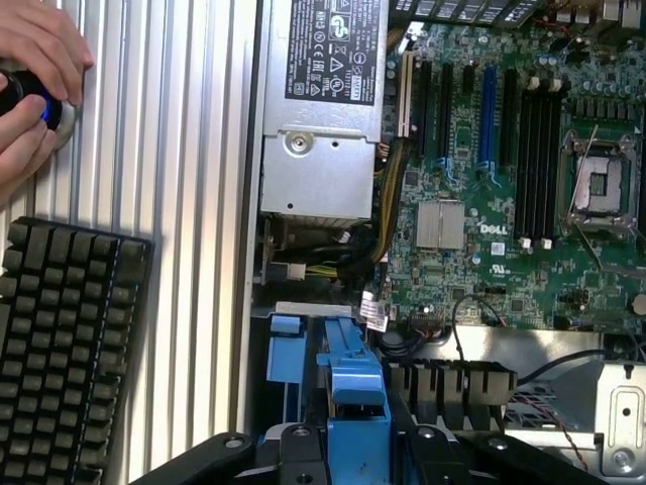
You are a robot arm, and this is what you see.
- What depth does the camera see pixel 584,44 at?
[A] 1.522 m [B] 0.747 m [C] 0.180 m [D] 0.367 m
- [D]
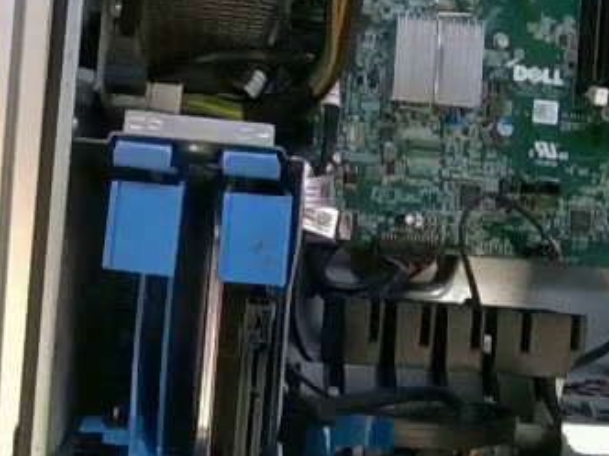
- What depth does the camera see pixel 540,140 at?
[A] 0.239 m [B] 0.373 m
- [B]
